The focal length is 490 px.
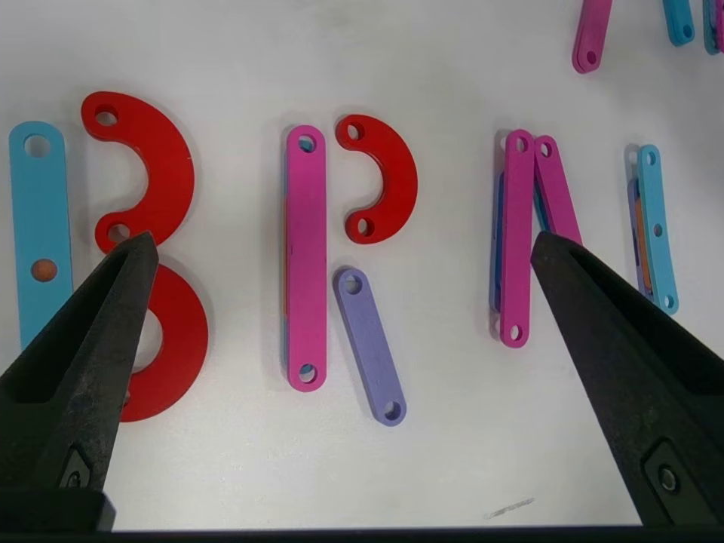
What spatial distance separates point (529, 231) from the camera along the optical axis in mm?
305

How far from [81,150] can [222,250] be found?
3.00 inches

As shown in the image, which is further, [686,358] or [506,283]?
[506,283]

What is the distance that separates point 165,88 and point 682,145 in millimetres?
381

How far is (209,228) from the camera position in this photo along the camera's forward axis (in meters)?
0.226

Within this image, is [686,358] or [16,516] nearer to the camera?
[16,516]

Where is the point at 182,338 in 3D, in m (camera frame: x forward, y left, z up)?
(0.212, 0.081, -0.030)

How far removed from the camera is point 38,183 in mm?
182

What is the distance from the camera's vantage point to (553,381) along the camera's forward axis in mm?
328

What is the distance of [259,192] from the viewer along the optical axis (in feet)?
0.781

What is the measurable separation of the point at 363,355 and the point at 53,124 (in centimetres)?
18.2

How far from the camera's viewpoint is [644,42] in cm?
38.0

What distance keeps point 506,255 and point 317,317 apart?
0.125 meters

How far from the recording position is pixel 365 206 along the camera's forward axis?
0.266m

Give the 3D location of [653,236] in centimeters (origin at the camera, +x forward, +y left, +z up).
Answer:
(36.1, -20.2, 2.5)

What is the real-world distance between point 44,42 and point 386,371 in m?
0.224

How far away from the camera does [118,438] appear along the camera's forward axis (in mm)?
206

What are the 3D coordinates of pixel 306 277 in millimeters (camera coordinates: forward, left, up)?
(238, 28, -3)

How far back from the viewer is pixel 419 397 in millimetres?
280

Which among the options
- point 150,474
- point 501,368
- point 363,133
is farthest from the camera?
point 501,368

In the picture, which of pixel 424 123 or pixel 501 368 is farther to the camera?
pixel 501 368

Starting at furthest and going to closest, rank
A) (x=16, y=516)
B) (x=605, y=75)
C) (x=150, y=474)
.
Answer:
(x=605, y=75)
(x=150, y=474)
(x=16, y=516)

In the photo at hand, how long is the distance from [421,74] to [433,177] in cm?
6.0
